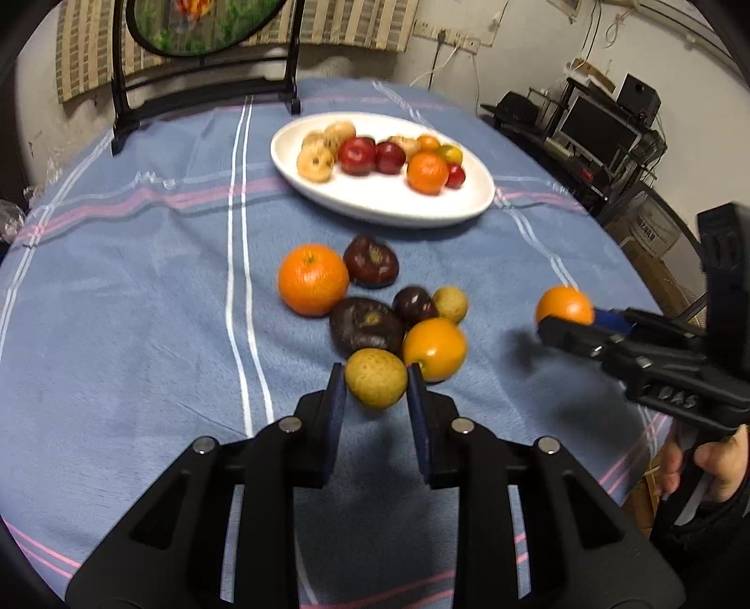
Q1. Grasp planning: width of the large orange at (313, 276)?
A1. 4.5 centimeters

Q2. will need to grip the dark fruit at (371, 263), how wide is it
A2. 4.2 centimeters

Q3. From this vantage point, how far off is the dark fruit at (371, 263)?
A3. 20.6 centimeters

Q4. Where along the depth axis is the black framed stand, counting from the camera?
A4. 37.4 centimeters

